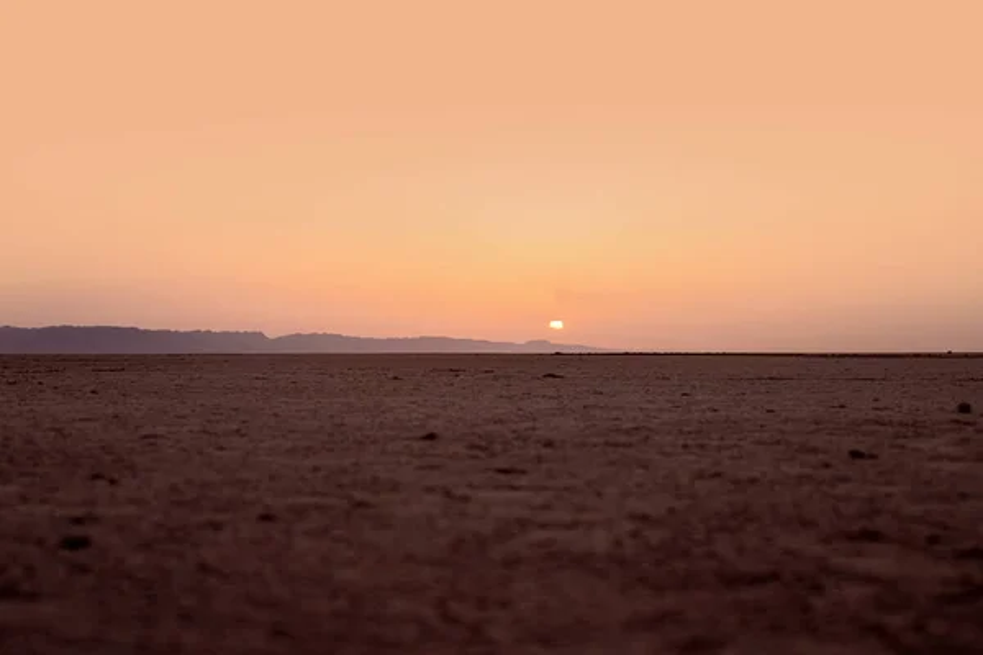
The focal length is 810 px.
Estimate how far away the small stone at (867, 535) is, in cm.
777.0
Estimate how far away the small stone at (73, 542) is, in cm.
762.5
